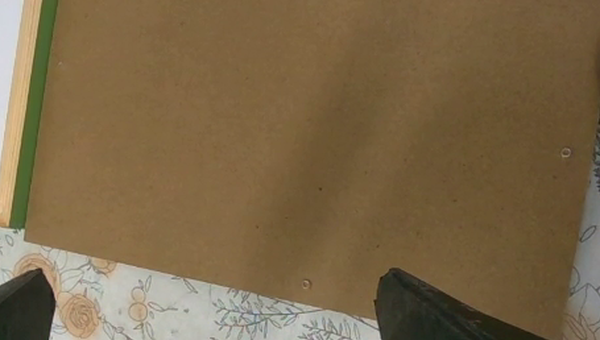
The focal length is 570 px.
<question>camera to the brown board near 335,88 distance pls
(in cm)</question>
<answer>30.4 cm</answer>
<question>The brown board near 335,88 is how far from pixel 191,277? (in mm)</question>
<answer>130 mm</answer>
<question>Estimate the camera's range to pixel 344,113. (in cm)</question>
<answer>30.1 cm</answer>
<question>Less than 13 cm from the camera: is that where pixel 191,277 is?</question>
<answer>nope</answer>
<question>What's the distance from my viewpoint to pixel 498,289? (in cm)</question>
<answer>27.3 cm</answer>
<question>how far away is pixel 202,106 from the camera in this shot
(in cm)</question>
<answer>32.3 cm</answer>
